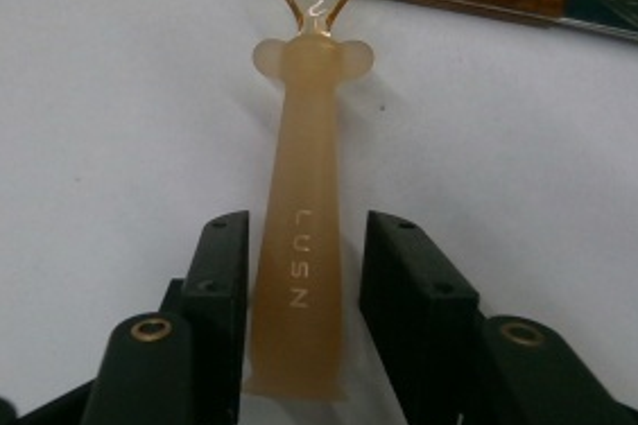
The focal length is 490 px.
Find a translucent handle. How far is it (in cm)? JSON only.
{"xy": [295, 313], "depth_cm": 8.2}
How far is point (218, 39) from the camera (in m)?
0.13
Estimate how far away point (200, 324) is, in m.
0.07
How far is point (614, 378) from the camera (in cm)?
10.1
